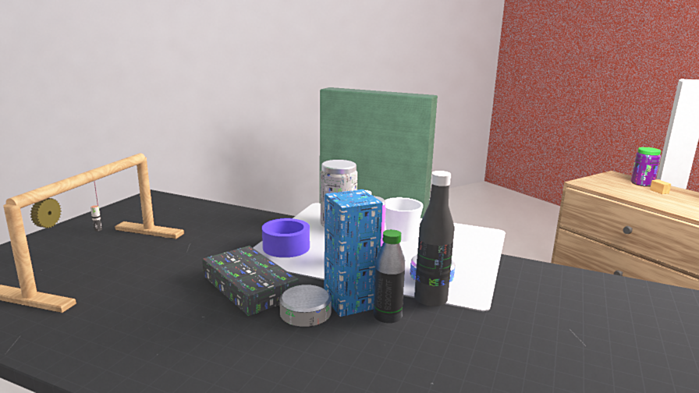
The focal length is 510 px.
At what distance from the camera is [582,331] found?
32.28 inches

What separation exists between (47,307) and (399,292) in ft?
1.915

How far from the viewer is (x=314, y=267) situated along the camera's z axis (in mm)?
1009

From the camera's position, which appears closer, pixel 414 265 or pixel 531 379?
pixel 531 379

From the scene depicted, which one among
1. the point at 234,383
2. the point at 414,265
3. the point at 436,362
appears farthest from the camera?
the point at 414,265

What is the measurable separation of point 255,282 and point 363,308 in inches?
7.44

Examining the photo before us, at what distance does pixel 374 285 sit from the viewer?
833mm

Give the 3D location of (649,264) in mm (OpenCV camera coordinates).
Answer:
(976, 222, 1644)

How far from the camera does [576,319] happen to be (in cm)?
85.3

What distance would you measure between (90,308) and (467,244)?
75.9 centimetres

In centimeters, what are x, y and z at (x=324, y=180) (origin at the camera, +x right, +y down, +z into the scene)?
(-5.6, -3.7, 115.9)

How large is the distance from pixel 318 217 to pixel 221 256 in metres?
0.352

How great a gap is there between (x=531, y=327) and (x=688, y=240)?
1.020m

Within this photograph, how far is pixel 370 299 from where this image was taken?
0.859m

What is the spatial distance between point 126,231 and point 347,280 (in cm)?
61.2

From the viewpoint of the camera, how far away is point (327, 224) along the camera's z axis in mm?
849

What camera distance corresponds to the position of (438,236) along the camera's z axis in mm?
835

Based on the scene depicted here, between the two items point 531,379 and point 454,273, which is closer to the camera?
point 531,379

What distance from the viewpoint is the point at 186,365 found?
71.6 centimetres

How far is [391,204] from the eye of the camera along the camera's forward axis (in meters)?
1.177

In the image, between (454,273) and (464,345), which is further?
(454,273)

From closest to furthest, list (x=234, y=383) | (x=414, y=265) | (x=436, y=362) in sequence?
(x=234, y=383) < (x=436, y=362) < (x=414, y=265)

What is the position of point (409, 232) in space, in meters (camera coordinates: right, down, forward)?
(0.133, 0.081, 1.129)
